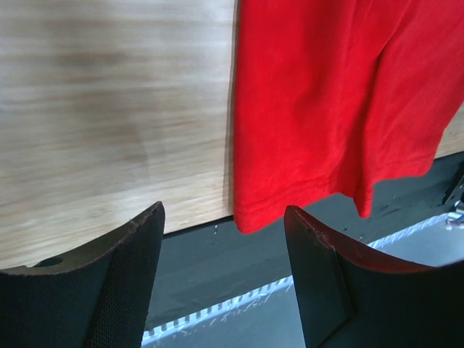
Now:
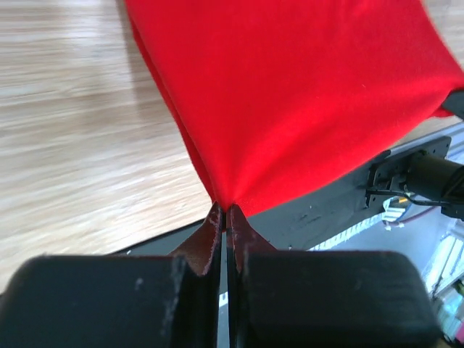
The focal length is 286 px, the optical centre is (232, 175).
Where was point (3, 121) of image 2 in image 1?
[122, 36]
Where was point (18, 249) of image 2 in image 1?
[104, 209]
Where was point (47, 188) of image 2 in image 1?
[152, 139]
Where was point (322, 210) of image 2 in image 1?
[403, 202]
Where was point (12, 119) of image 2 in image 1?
[134, 36]
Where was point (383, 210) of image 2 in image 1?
[454, 209]
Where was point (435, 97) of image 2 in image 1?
out of view
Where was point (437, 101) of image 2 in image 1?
out of view
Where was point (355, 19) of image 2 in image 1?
out of view
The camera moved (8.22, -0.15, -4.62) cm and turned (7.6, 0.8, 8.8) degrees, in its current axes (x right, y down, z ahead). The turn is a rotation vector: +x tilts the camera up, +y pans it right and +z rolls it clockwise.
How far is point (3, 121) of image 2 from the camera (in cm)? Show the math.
Match in image 1: (122, 36)
Lens distortion: small
With the camera's turn undone = (122, 36) rotated by (-7.6, -0.8, -8.8) degrees = (107, 97)
Shift in x = 107 - 3 = 104 px
Pixels from centre = 107 - 232 = -125 px
Depth = (focal length × move right - pixels from centre × move ahead) / shift = (286 × 8.22 - (-125) × (-4.62)) / 104 = (2350.92 - 577.5) / 104 = 1773.42 / 104 = 17.1 cm
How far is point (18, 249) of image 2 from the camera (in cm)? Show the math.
Match in image 1: (104, 209)
Lens distortion: small
With the camera's turn undone = (104, 209) rotated by (-7.6, -0.8, -8.8) degrees = (105, 269)
Shift in x = 105 - 18 = 87 px
Pixels from centre = 105 - 232 = -127 px
Depth = (focal length × move right - pixels from centre × move ahead) / shift = (286 × 8.22 - (-127) × (-4.62)) / 87 = (2350.92 - 586.74) / 87 = 1764.18 / 87 = 20.3 cm
